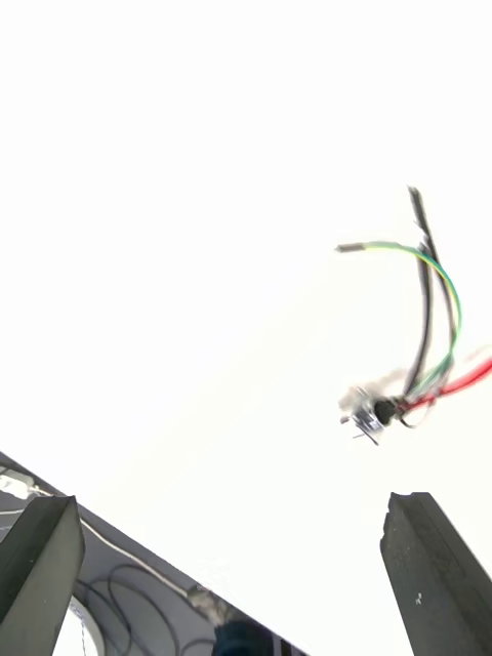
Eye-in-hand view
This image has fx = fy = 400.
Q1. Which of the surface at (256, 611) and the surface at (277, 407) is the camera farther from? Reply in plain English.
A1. The surface at (256, 611) is farther.

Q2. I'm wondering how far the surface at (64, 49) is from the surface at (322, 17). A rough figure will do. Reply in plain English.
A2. That's roughly 20 cm.

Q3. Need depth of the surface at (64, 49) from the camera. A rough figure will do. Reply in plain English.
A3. Roughly 31 cm.

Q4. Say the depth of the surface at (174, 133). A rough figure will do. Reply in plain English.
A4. Somewhere near 30 cm.

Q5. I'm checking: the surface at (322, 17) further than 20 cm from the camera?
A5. yes

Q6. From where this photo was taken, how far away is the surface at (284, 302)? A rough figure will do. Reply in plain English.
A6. 31 cm from the camera.

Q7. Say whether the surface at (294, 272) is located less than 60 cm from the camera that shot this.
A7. yes

